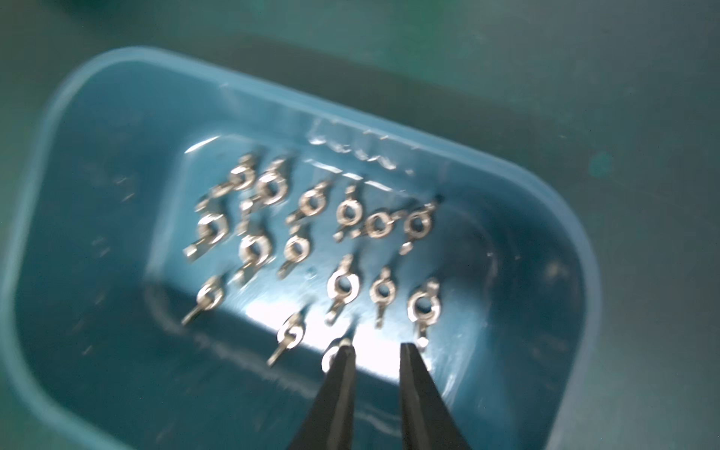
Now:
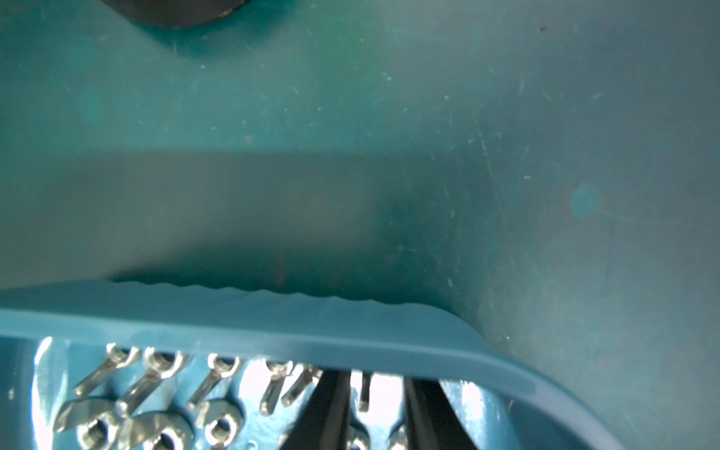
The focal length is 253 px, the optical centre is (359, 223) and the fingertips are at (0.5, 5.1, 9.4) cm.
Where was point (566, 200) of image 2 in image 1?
[586, 160]
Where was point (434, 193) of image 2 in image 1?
[490, 131]
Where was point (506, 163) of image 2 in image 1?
[548, 123]
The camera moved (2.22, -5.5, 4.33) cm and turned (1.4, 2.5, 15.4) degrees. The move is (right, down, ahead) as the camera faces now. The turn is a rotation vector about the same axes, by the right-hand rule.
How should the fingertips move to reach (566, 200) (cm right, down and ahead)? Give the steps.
Same point in image 1: (586, 160)
Lens distortion: small
With the camera's turn undone = (586, 160) rotated by (-1.4, -2.5, -15.4) degrees = (543, 115)
Disparity in y = 115 − 200 = -85 px
Pixels from centre = 115 − 223 = -108 px
Depth = (focal length × move down − pixels from centre × move ahead) ÷ disparity = (253 × (-5.5) − (-108) × 4.33) ÷ (-85) = (-1391.5 − (-467.64)) ÷ (-85) = -923.86 ÷ (-85) = 10.9 cm
Right of the camera = (x − centre x) × depth ÷ focal length = (566 − 359) × 10.9 ÷ 253 = 8.9 cm
Down from the camera = (y − centre y) × depth ÷ focal length = (200 − 223) × 10.9 ÷ 253 = -1.0 cm
Offset = (right, down, depth) − fingertips = (8.9, -1.0, 10.9) − (0.5, 5.1, 9.4) = (8.4, -6.1, 1.5) cm
Would closing now pinch that exact spot? no
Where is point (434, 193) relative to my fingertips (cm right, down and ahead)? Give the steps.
Same point in image 1: (490, 131)
Lens distortion: small
With the camera's turn undone = (490, 131) rotated by (-1.4, -2.5, -15.4) degrees = (448, 111)
Disparity in y = 111 − 193 = -82 px
Pixels from centre = 111 − 223 = -112 px
Depth = (focal length × move down − pixels from centre × move ahead) ÷ disparity = (253 × (-5.5) − (-112) × 4.33) ÷ (-82) = (-1391.5 − (-484.96)) ÷ (-82) = -906.54 ÷ (-82) = 11.1 cm
Right of the camera = (x − centre x) × depth ÷ focal length = (434 − 359) × 11.1 ÷ 253 = 3.3 cm
Down from the camera = (y − centre y) × depth ÷ focal length = (193 − 223) × 11.1 ÷ 253 = -1.3 cm
Offset = (right, down, depth) − fingertips = (3.3, -1.3, 11.1) − (0.5, 5.1, 9.4) = (2.8, -6.4, 1.7) cm
Would closing now pinch that exact spot? no
